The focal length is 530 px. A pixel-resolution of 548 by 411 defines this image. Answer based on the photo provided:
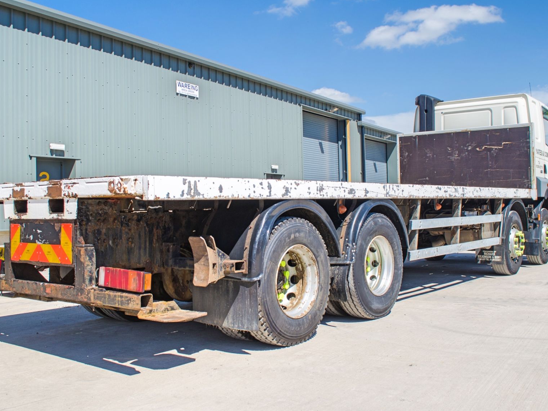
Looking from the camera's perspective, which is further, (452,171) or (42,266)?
(452,171)

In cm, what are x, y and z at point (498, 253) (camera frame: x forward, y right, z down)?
(871, 368, 79)

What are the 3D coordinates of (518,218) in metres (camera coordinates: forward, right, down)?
(9.34, 4.28, 0.22)

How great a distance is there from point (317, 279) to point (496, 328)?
1.90m

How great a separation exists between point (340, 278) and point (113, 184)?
2562 millimetres

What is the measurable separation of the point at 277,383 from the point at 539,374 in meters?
1.86

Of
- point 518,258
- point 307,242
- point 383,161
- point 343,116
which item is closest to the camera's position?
point 307,242

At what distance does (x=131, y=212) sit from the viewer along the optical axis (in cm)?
421

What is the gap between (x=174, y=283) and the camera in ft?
15.7

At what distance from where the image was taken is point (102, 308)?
18.2ft

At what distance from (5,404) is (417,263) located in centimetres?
908

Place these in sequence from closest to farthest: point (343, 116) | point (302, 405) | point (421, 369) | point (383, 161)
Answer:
point (302, 405), point (421, 369), point (343, 116), point (383, 161)

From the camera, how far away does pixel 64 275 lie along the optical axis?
4196mm

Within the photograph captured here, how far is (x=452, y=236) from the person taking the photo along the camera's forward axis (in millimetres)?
7619

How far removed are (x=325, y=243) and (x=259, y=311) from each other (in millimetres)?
1243

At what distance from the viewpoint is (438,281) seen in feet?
28.0

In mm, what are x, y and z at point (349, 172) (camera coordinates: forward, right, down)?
(23697, 3379, -1481)

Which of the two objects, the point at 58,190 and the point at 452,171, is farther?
the point at 452,171

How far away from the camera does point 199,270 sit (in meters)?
3.91

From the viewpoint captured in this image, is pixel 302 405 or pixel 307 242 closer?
pixel 302 405

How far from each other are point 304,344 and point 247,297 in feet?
2.97

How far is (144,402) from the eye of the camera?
10.9 ft

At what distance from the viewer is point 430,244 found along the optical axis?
313 inches
